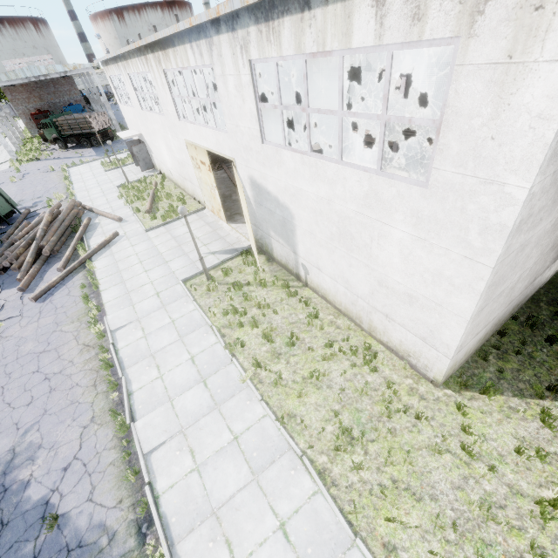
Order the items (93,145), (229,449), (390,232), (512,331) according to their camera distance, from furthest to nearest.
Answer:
(93,145) → (512,331) → (229,449) → (390,232)

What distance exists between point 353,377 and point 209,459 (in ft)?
13.6

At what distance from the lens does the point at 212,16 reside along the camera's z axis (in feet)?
23.5

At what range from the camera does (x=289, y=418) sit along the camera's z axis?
7.08 meters

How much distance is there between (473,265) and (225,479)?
6715mm

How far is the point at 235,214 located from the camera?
16.0 metres

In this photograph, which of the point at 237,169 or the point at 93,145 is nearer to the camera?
the point at 237,169

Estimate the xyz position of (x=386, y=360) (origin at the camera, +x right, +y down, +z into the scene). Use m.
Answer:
(3.06, 2.32, 7.94)

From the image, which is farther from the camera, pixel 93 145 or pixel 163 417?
pixel 93 145

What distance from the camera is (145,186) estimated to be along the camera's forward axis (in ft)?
71.7

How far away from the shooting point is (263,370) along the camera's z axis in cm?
820

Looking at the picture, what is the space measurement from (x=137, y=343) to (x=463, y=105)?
10522 millimetres

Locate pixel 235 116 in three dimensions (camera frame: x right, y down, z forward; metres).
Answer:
(-1.44, -5.41, 9.29)

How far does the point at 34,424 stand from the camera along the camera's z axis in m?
7.86

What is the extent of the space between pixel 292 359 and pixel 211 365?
2502mm

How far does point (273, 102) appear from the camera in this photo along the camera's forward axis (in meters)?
32.9

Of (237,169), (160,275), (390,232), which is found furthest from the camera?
(160,275)

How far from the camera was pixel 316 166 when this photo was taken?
23.4ft

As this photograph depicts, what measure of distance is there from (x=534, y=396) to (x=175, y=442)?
8844 millimetres

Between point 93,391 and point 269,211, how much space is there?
8.15 meters

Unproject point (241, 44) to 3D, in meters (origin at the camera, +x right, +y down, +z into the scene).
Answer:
(-1.00, -6.20, 7.36)

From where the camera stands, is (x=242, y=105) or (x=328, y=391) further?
(x=242, y=105)

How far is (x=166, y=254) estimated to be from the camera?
1389 cm
